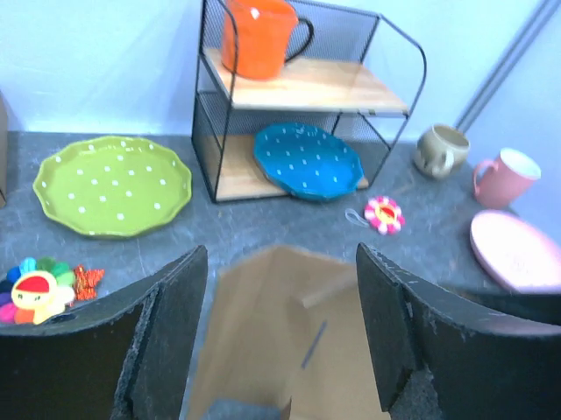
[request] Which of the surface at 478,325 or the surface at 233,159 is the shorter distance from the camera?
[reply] The surface at 478,325
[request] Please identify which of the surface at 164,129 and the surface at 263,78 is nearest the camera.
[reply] The surface at 263,78
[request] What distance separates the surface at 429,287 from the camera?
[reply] 10 centimeters
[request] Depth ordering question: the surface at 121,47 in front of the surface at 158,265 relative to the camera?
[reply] No
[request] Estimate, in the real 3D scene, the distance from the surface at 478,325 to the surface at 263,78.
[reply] 45 centimeters
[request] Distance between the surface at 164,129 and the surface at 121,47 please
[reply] 15 centimeters
